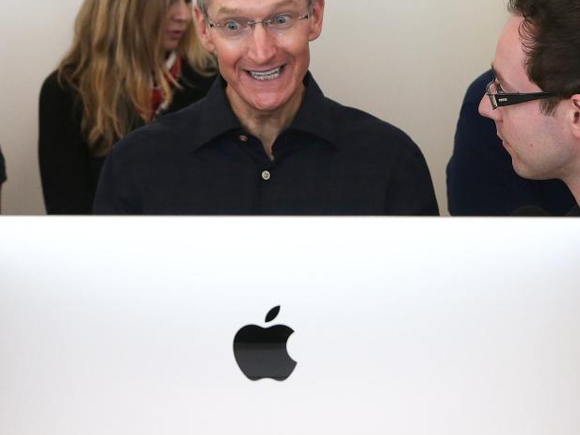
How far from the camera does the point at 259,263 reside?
1108 millimetres

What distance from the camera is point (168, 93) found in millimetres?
3033

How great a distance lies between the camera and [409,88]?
395 cm

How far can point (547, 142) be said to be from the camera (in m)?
1.61

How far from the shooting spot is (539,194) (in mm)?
2546

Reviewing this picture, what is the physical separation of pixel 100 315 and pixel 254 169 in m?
0.94

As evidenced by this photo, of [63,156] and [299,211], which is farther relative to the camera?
[63,156]

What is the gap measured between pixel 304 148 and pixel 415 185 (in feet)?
0.77

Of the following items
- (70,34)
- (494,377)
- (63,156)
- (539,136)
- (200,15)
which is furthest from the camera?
(70,34)

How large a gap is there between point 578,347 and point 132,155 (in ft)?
3.74

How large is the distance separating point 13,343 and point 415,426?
1.50 feet

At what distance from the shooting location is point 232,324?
1116 millimetres

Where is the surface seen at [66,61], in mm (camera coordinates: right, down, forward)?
(-675, -471, 3077)

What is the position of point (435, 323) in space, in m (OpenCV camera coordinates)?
(0.16, 0.11, 1.11)

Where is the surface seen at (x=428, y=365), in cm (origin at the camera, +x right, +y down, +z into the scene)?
(15, 16, 112)

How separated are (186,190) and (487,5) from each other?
7.45 feet

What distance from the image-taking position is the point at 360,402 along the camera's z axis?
1131mm

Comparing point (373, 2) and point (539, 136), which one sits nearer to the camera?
point (539, 136)

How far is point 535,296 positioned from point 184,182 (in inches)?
41.0

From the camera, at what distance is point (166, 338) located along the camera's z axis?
1123mm

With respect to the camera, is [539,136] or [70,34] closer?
[539,136]

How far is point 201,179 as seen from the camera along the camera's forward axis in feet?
6.64

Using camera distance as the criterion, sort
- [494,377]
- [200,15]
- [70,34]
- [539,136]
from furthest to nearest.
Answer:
[70,34]
[200,15]
[539,136]
[494,377]
